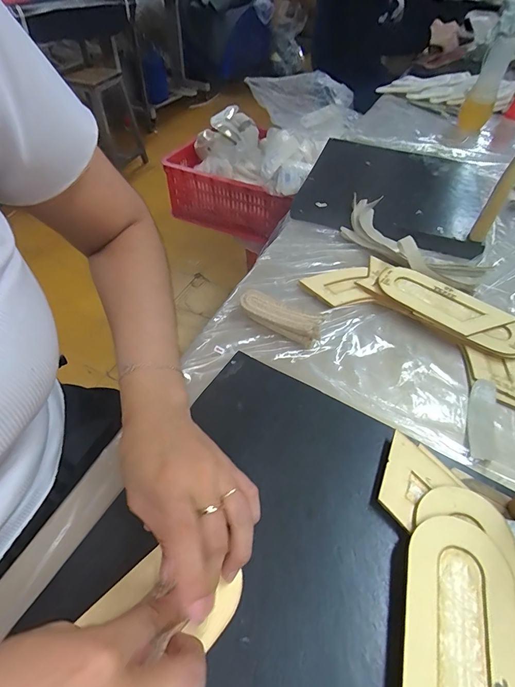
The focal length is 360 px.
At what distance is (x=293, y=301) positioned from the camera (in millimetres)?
462

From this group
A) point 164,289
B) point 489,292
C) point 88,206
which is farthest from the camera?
point 489,292

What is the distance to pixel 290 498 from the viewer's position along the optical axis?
286mm

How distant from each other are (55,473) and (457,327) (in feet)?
1.45

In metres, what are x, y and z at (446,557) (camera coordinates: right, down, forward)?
(0.131, 0.149, 0.251)

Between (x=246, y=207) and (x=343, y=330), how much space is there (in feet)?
2.55

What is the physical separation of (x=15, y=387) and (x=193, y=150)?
1.23 m

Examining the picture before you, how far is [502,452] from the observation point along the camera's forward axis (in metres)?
0.34

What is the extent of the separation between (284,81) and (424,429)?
101.9 centimetres

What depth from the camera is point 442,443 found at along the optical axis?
13.45 inches

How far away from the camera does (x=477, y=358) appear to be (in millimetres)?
406

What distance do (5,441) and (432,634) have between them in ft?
0.92

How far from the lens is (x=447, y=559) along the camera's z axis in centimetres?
25.0

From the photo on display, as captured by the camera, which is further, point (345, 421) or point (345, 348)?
point (345, 348)

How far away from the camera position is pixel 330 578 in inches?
10.00

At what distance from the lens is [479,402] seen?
381 millimetres

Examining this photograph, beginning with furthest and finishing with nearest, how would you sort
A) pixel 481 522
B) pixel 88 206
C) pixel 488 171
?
1. pixel 488 171
2. pixel 88 206
3. pixel 481 522

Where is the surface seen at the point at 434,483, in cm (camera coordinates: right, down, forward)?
(14.1, 11.2, 28.8)

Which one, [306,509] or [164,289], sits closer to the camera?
[306,509]

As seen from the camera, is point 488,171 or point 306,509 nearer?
point 306,509

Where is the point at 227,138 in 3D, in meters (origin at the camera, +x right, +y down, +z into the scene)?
(-0.092, -0.627, 1.107)

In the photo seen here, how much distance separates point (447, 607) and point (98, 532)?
0.811ft

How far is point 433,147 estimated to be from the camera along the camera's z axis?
2.470 ft
